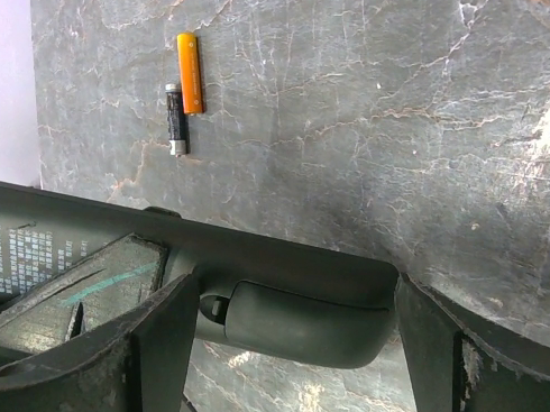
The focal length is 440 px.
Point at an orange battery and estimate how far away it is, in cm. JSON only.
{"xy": [193, 103], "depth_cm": 24.5}
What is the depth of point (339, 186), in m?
0.187
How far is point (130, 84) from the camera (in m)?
0.314
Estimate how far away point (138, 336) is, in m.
0.094
